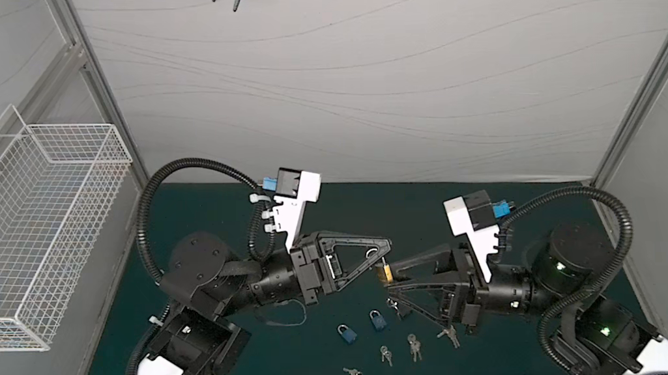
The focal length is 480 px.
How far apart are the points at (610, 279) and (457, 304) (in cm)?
14.7
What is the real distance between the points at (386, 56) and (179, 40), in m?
0.429
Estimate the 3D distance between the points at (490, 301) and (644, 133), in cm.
84.5
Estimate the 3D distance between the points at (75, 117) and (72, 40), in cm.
15.0
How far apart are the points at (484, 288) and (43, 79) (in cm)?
84.7
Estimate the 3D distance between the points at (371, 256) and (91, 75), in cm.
80.4
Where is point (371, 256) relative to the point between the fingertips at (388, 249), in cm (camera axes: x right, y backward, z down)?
-1.8, 0.2, 0.8
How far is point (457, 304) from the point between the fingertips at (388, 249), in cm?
9.7
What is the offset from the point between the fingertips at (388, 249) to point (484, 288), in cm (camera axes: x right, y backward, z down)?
9.7, 4.2, 4.0
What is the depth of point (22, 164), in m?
0.765
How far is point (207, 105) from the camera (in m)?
1.053
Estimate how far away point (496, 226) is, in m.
0.494
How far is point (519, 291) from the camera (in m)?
0.519
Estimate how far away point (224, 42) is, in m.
0.966
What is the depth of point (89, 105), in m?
1.022
